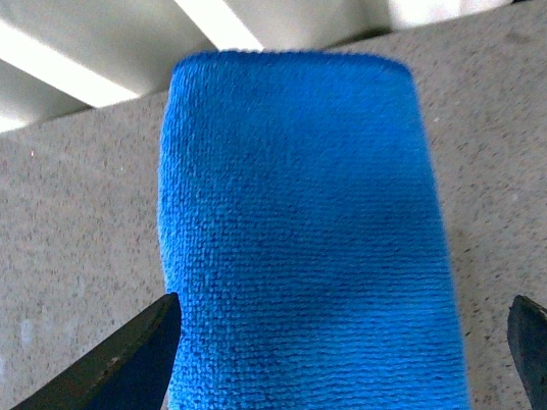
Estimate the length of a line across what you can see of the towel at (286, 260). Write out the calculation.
True size ≈ 10.2 cm
Edge pixels: (162, 267), (448, 253)
Apparent size = sqrt((448 - 162)^2 + (267 - 253)^2) = 286 px
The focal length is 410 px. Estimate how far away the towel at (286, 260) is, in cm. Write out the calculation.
Distance = focal length * true size / apparent size = 410 * 10.2 / 286 = 14.6 cm
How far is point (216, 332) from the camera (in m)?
0.13
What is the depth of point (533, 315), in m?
0.09
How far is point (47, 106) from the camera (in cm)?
42.7
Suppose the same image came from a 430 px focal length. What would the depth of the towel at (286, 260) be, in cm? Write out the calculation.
Distance = focal length * true size / apparent size = 430 * 10.2 / 286 = 15.3 cm
